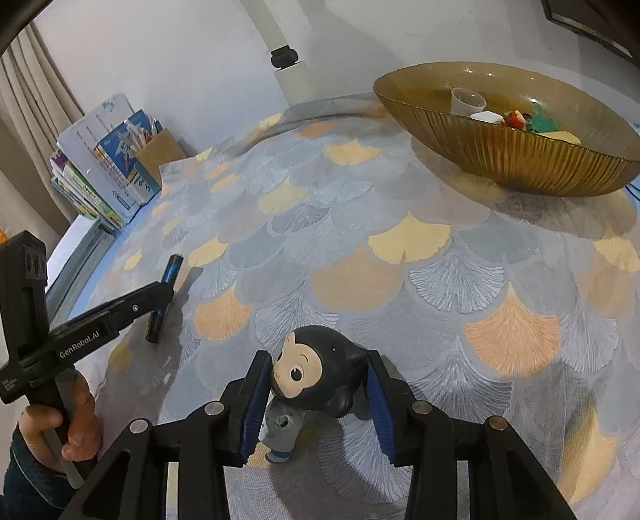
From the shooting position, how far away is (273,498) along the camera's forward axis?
0.275 ft

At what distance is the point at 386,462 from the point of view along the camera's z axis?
8.5 cm

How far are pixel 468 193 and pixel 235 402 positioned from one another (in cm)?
19.8

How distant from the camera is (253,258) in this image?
0.210 meters

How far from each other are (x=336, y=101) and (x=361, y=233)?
22.2 cm

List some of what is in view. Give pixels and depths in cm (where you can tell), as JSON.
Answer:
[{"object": "little figurine", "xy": [312, 379], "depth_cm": 9.4}, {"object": "amber ribbed glass bowl", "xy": [521, 160]}]

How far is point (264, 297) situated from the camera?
17.5cm

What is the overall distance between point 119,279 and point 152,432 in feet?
1.175

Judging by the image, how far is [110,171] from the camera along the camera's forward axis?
427 mm

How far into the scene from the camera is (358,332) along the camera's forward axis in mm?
134

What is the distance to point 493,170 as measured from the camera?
13.2 cm

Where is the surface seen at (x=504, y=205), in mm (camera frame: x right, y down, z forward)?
(134, -44, 153)

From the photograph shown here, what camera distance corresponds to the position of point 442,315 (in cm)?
12.3

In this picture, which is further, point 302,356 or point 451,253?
point 451,253

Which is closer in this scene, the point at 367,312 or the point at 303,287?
the point at 367,312

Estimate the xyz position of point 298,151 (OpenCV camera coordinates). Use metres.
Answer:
(-0.024, -0.129, 0.290)

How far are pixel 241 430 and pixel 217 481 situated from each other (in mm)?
21

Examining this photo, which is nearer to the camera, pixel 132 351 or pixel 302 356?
pixel 302 356
